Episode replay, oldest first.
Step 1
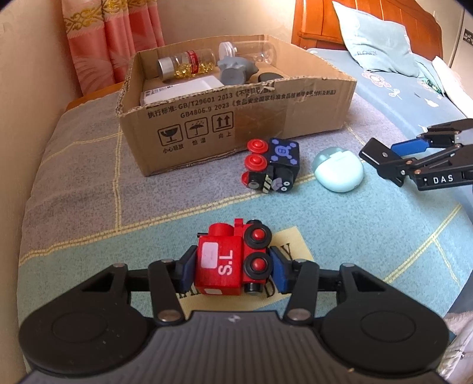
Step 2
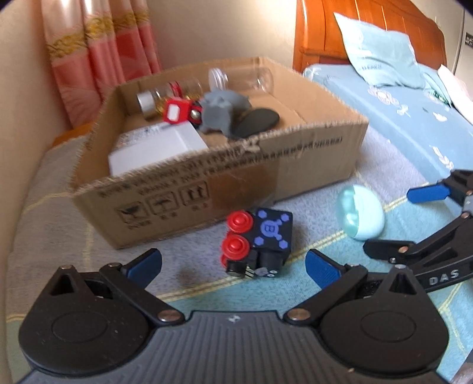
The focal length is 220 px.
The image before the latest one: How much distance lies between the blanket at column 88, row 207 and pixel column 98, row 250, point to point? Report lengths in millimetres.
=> 51
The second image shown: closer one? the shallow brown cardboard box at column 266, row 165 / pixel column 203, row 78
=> shallow brown cardboard box at column 266, row 165
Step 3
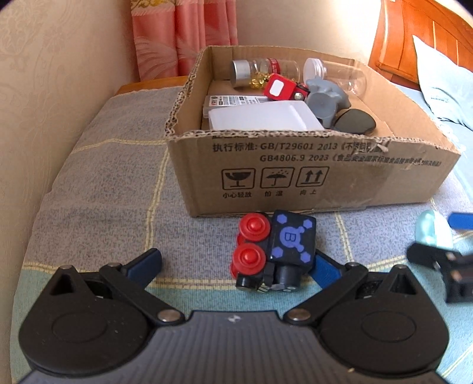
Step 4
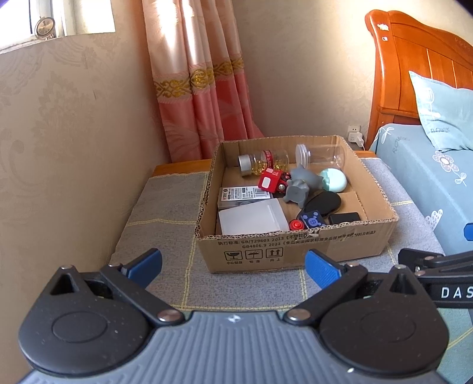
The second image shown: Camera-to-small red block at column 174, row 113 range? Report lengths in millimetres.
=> 235
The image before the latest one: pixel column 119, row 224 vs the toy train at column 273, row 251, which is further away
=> pixel column 119, row 224
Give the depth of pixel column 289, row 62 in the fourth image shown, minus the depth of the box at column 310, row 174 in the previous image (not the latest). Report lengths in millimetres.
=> 771
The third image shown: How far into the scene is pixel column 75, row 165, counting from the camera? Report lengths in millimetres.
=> 200
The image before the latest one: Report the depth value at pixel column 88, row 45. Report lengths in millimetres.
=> 226
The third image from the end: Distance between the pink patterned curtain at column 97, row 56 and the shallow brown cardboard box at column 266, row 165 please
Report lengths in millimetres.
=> 448
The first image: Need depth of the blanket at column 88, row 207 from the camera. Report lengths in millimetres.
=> 186
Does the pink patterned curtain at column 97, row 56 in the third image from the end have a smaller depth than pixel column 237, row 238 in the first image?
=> No.
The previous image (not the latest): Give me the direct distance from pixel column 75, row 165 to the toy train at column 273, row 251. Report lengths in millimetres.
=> 228
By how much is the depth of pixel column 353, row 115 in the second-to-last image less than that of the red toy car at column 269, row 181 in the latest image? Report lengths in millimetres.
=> 129
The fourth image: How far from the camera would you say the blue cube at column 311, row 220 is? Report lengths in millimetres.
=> 282
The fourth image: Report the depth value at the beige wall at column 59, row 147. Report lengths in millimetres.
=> 227
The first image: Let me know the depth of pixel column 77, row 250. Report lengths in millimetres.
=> 160
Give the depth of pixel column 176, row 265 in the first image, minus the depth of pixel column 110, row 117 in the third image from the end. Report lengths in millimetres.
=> -124
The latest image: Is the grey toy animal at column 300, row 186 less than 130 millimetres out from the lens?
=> No.
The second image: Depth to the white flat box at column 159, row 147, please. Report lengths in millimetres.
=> 174
